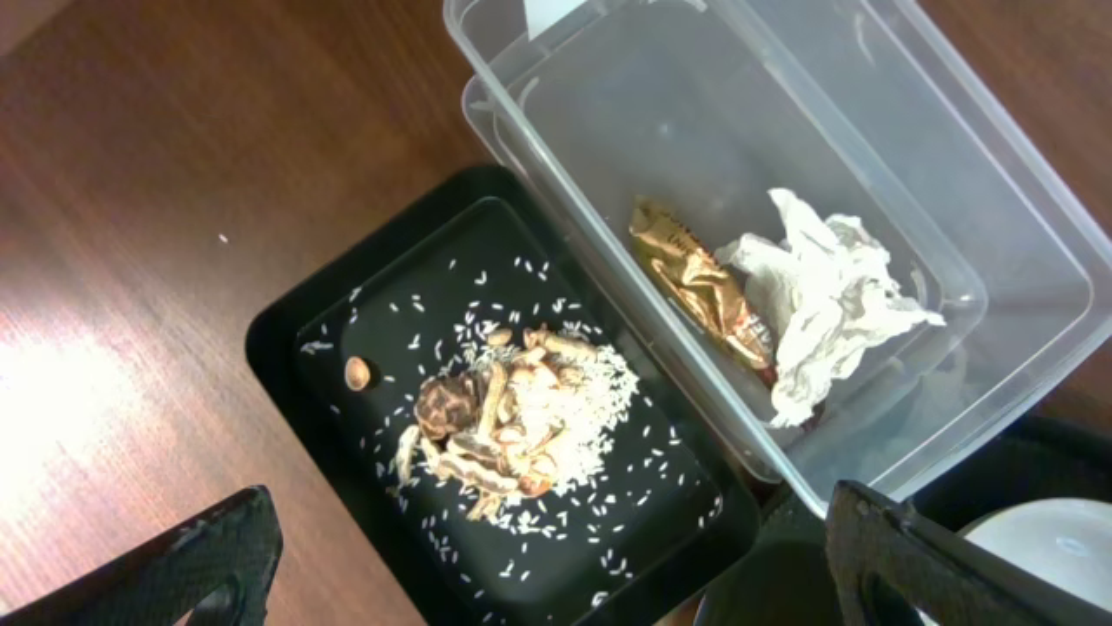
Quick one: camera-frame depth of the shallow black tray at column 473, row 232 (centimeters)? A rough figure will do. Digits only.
36

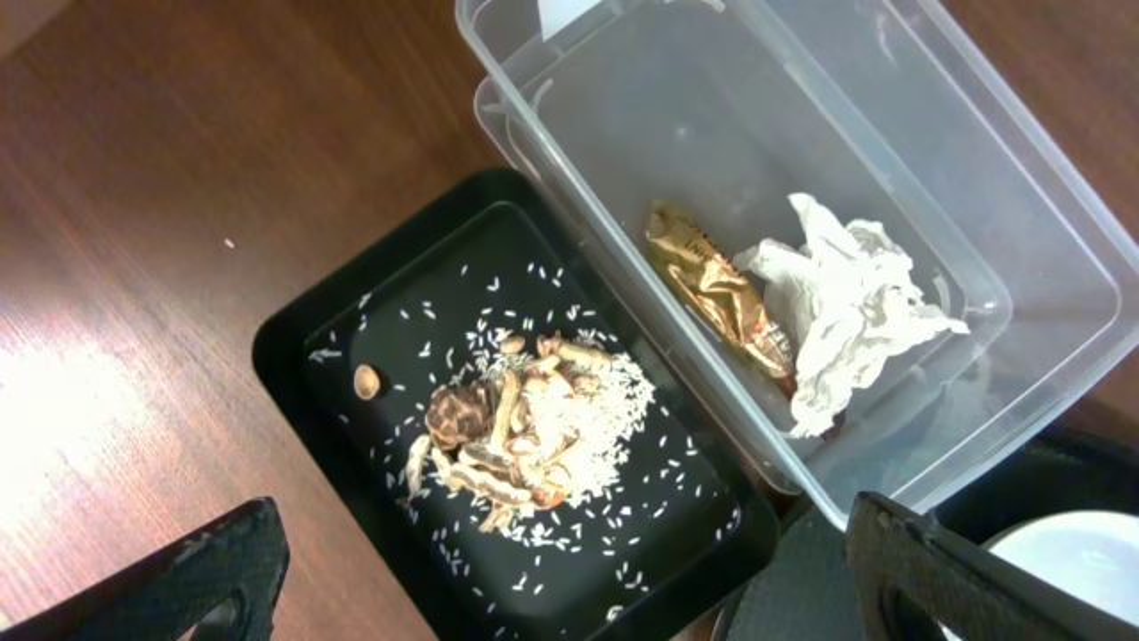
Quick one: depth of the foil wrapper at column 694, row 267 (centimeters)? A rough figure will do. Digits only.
33

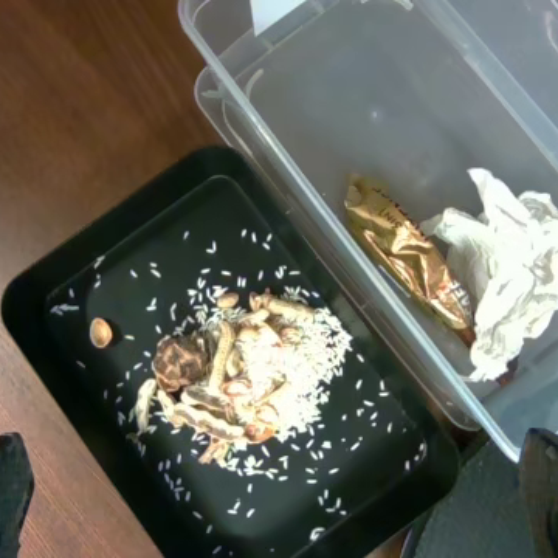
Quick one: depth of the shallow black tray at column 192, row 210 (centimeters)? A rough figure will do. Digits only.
36

